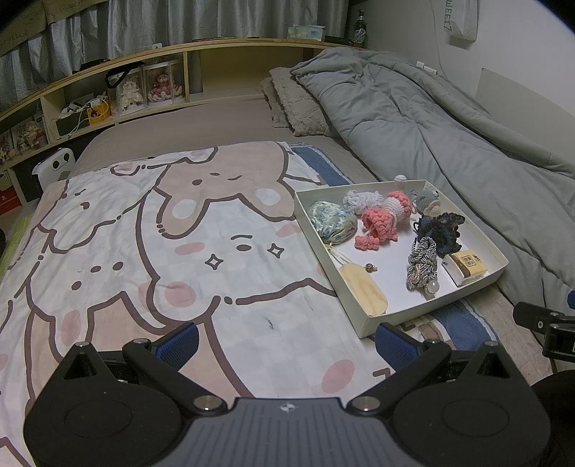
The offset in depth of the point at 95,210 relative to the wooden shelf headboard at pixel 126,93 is -16 in.
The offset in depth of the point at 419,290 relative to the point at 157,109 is -23 in.
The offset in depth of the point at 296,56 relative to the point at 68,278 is 32 in.
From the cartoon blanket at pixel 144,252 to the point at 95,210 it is 9 in.
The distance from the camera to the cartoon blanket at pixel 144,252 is 16 in.
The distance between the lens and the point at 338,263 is 16 in.
